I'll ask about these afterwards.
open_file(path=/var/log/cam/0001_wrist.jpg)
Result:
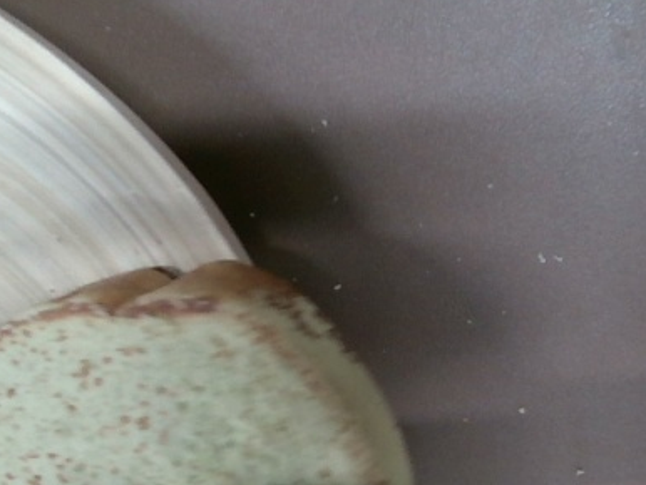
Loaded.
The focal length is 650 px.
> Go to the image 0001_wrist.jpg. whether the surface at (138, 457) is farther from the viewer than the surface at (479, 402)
no
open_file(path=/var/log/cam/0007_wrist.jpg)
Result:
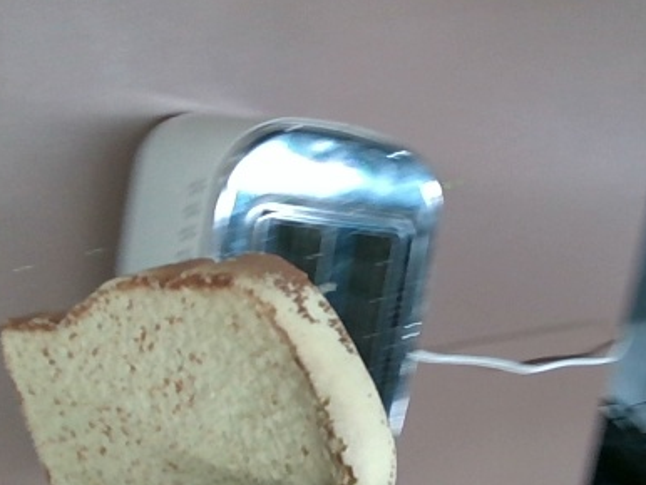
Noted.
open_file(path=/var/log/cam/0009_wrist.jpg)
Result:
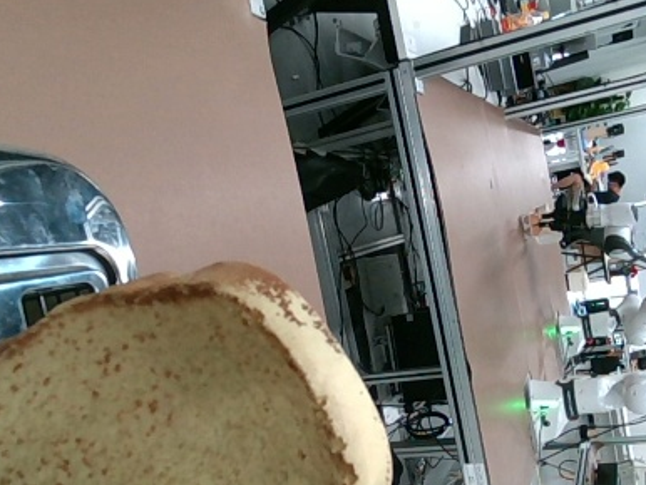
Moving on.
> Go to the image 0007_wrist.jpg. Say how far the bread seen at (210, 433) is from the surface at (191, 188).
about 21.7 centimeters
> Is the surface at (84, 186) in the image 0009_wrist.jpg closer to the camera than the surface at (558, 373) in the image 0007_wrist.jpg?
yes
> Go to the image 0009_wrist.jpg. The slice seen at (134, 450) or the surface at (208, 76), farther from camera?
the surface at (208, 76)
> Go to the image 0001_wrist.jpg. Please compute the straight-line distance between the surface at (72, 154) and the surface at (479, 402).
about 12.9 centimeters
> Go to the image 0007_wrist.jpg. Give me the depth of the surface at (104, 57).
about 47.0 centimeters
